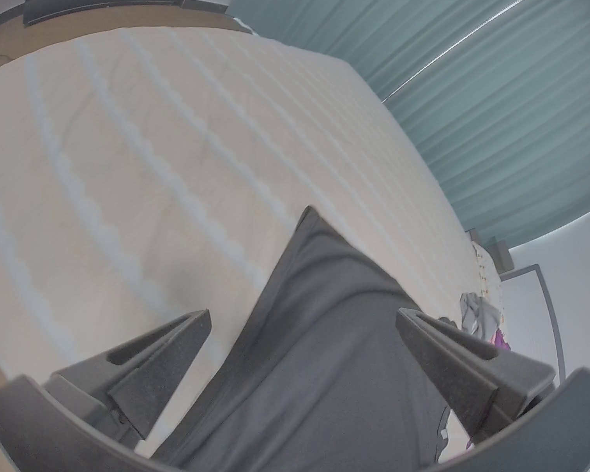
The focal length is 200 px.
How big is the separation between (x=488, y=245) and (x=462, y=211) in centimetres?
52.2

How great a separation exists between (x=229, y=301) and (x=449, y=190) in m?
1.779

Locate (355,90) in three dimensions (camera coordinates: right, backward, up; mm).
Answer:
(252, -705, 610)

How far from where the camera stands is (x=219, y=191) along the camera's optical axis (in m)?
0.205

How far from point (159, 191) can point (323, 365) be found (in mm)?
243

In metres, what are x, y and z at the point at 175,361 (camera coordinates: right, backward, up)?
(-0.047, -0.067, -0.050)

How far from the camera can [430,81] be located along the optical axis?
3.088 feet

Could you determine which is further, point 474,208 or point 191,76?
point 474,208

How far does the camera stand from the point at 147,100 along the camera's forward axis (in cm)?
17.6

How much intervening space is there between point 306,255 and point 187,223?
0.132 metres

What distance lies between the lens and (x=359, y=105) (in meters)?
0.638

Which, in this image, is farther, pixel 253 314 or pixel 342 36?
pixel 342 36

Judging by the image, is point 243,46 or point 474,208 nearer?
point 243,46

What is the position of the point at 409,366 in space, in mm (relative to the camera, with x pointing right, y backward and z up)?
(195, -290, -232)

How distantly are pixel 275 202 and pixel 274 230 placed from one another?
0.122 ft

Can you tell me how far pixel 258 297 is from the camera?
195mm

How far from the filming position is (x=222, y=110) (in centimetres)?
24.1

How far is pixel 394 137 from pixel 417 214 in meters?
0.425

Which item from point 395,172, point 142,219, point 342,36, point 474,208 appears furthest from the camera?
point 474,208

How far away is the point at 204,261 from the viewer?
17.5 centimetres

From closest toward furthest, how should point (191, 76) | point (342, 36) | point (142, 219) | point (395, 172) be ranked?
point (142, 219) < point (191, 76) < point (395, 172) < point (342, 36)

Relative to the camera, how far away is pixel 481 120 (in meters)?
0.909

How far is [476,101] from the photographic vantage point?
855 mm
